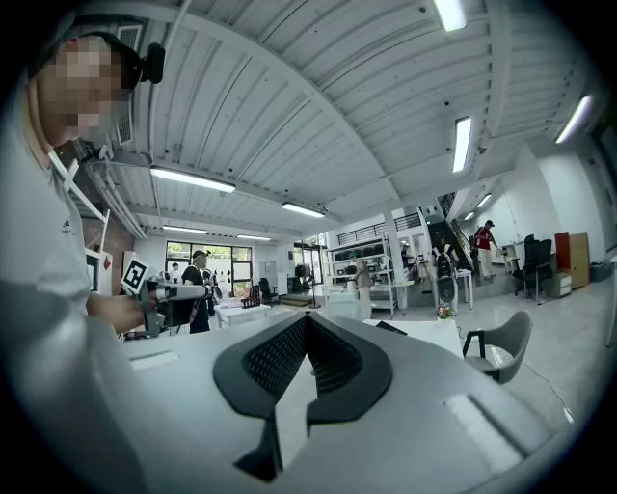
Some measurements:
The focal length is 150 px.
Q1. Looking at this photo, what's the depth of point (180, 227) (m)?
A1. Approximately 3.31 m.

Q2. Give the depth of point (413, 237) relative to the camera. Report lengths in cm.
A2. Approximately 713 cm.

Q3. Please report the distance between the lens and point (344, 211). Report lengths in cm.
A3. Close to 433 cm.

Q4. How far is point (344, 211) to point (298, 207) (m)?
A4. About 1.93 m apart.

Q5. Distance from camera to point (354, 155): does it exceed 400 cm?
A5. No.

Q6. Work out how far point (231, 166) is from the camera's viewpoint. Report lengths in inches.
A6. About 79 in.

